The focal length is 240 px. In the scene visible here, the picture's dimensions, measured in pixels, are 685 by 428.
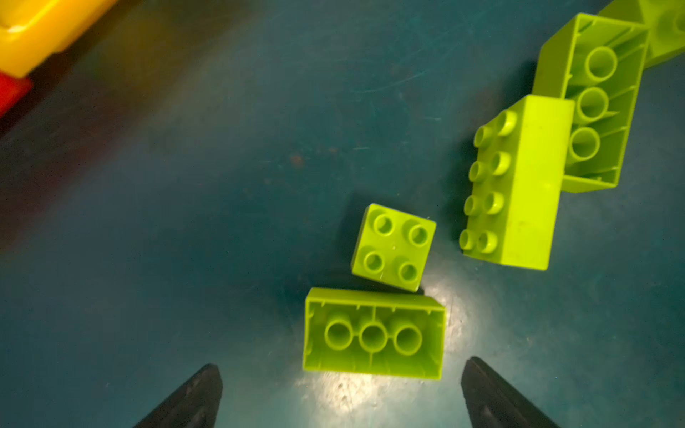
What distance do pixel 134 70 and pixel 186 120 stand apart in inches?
1.40

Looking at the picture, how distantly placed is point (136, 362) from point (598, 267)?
25.8cm

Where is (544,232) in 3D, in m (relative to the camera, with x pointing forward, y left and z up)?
(0.098, -0.084, -0.004)

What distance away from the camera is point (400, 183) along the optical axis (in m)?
0.128

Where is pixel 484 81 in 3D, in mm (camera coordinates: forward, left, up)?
(125, -76, 69)

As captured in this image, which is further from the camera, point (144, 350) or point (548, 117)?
point (144, 350)

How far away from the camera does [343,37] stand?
0.410 feet

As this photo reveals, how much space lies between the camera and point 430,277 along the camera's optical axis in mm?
130

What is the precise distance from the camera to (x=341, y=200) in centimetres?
12.8

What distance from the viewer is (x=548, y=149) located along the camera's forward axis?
9.6 centimetres

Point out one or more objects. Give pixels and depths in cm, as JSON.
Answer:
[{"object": "upturned lime brick", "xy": [374, 336], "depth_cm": 11.4}]

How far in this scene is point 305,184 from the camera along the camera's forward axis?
5.05 inches

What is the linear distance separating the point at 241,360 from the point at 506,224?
145mm

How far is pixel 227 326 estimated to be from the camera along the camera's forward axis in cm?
13.2

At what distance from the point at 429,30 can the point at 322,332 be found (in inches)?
6.04

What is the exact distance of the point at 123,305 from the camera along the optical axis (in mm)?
132

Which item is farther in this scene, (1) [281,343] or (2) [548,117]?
(1) [281,343]
